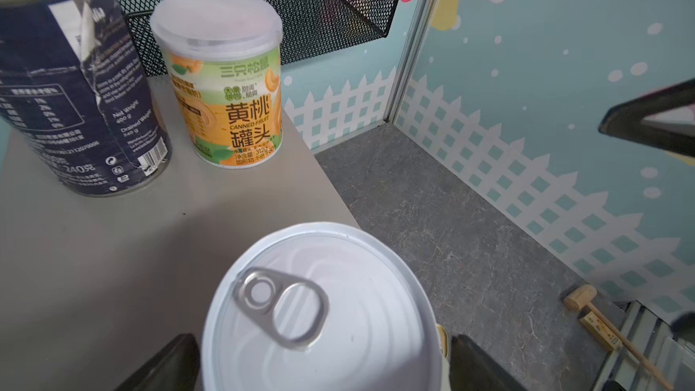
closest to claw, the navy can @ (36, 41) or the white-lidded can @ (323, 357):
the white-lidded can
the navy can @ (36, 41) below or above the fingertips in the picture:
above
